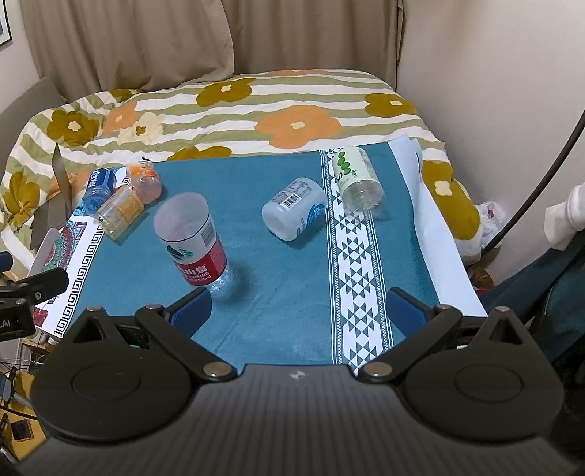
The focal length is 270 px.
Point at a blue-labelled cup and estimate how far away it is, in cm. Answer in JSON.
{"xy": [97, 185], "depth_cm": 40.5}
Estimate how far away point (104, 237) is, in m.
0.403
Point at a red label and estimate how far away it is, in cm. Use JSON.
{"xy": [202, 267], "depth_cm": 28.0}
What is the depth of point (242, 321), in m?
0.311
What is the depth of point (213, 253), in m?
0.281
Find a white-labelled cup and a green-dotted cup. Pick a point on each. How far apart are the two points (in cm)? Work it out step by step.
White-labelled cup: at (294, 208), depth ≈ 34.6 cm
Green-dotted cup: at (356, 178), depth ≈ 37.2 cm
Gap in the image plane ≈ 9.7 cm
Depth gap = 37.2 − 34.6 = 2.6 cm
Straight-line distance = √(gap in the image plane² + depth gap²) = √(9.7² + 2.6²) = 10.0 cm
